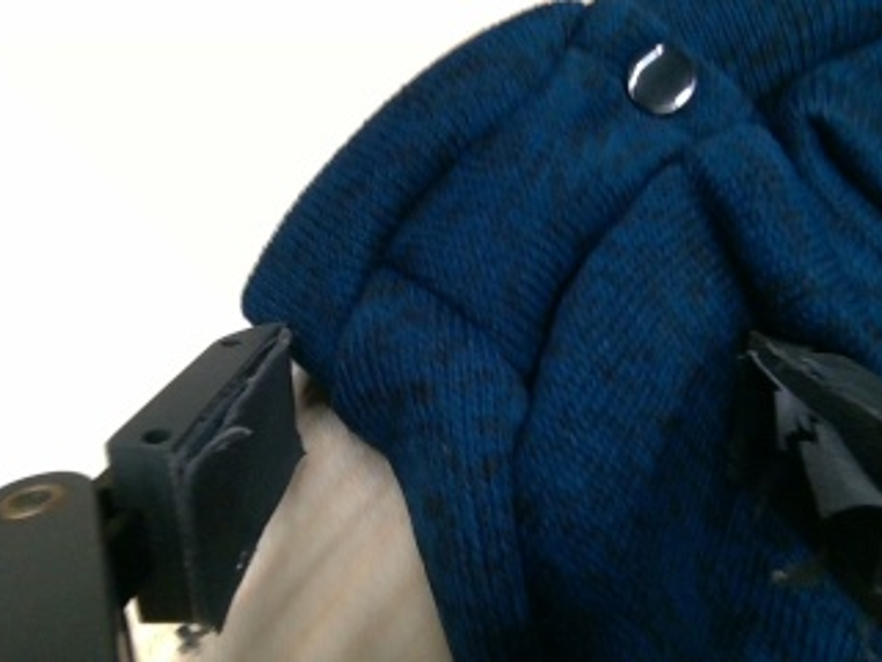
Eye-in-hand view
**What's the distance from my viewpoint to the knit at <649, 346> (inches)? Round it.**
3

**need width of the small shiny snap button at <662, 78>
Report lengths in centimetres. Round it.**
1

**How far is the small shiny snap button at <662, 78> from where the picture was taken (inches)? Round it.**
4

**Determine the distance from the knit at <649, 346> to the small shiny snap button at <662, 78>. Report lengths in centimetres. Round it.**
5

